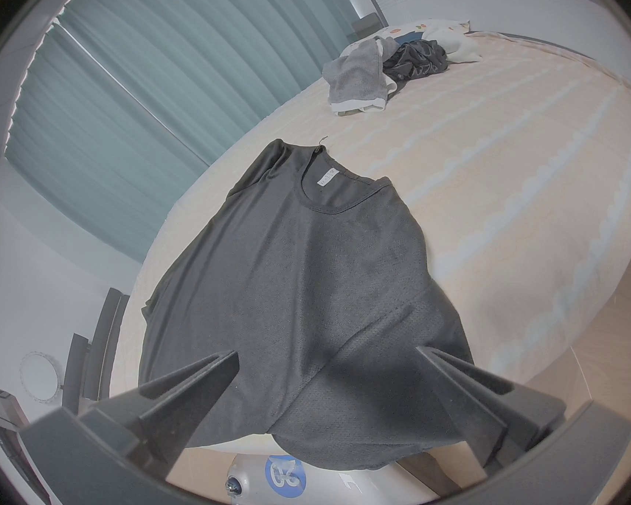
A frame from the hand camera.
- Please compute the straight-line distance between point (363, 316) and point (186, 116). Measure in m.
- 1.788 m
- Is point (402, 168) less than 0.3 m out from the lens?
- yes
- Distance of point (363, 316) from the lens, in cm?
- 13.4 cm
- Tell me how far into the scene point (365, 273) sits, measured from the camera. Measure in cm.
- 15.4 cm
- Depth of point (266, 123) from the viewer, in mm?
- 864 mm
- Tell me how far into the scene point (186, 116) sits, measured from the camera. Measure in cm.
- 111.1 cm
